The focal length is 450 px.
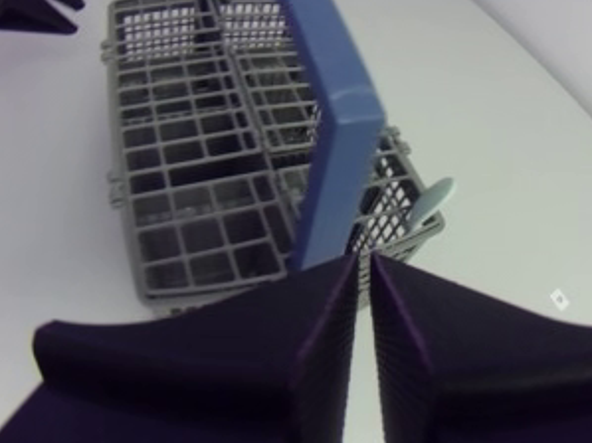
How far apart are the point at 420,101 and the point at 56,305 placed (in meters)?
0.384

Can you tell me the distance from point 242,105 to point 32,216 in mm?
198

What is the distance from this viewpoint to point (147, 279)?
0.170 m

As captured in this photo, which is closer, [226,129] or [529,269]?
[226,129]

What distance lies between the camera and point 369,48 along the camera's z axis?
0.475 m

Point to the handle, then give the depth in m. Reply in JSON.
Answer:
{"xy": [299, 10], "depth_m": 0.130}

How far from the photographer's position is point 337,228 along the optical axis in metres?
0.152

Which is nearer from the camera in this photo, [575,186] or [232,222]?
[232,222]

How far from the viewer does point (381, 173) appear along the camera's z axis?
23.1 centimetres

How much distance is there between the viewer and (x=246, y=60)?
0.253 meters

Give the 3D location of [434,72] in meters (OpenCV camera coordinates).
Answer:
(0.156, -0.169, 0.474)

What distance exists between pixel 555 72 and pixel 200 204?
0.556 meters

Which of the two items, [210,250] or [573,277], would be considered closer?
[210,250]

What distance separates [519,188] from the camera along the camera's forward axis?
1.317 ft

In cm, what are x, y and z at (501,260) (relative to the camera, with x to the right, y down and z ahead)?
(17.2, 3.7, 35.4)

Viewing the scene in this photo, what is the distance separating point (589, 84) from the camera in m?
0.487

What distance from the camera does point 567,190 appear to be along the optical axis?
1.350 ft

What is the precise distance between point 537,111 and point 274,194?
1.367 ft
